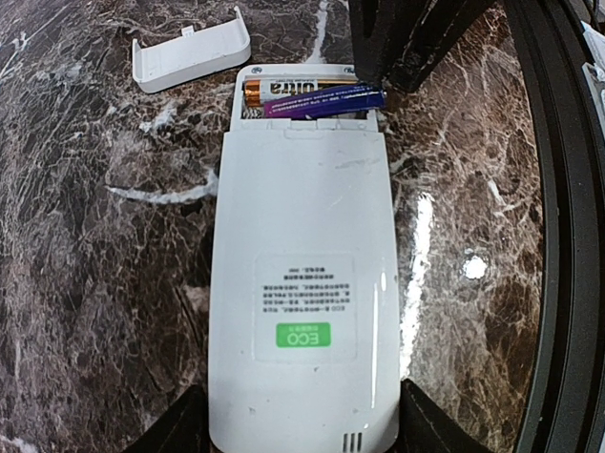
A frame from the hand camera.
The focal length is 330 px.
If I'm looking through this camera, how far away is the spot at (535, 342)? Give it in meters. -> 0.100 m
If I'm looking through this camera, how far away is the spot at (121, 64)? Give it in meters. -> 0.138 m
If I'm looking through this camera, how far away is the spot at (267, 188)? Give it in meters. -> 0.098 m
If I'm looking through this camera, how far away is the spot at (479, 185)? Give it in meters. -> 0.118 m
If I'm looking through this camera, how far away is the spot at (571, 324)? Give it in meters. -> 0.101 m
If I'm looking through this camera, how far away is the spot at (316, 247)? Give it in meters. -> 0.092 m
